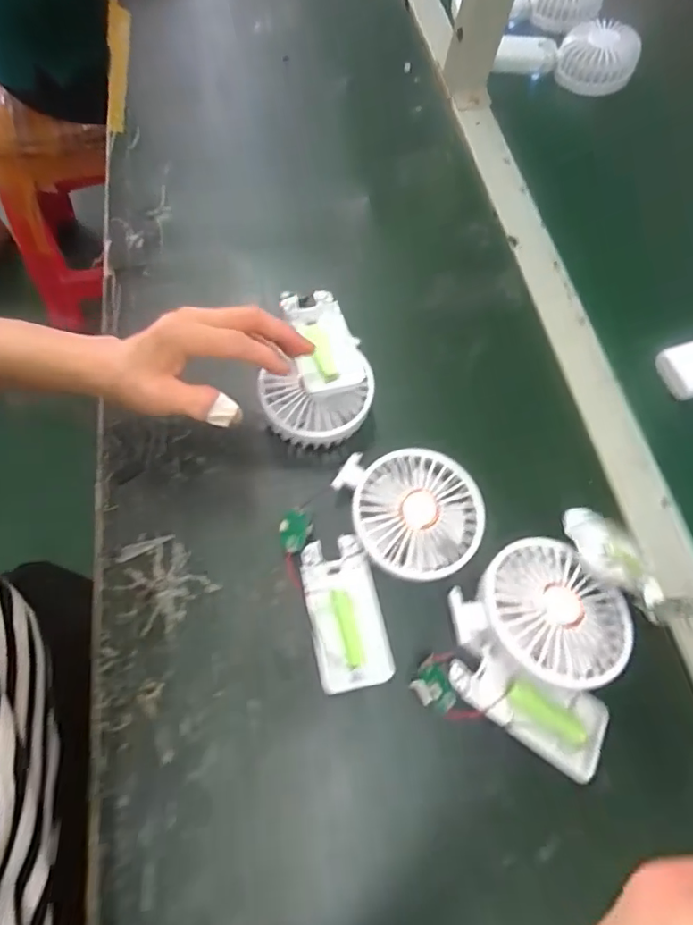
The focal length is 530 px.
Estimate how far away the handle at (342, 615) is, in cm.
36.6
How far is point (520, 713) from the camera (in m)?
0.329
